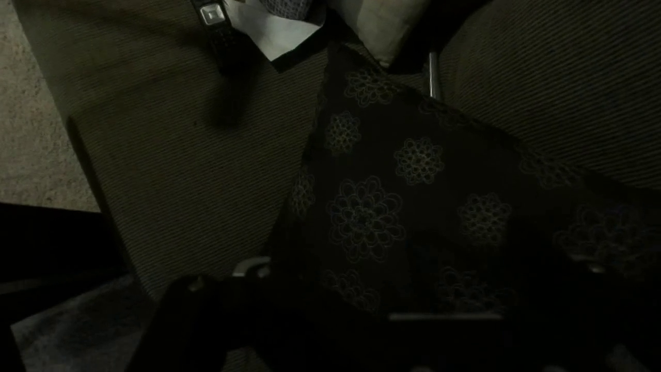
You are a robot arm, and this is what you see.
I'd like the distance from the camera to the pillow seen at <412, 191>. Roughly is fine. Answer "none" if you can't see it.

About 0.41 meters.

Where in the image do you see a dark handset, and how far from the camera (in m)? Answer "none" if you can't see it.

<219, 36>, 0.64 meters

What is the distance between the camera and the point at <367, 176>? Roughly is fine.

About 0.43 meters.

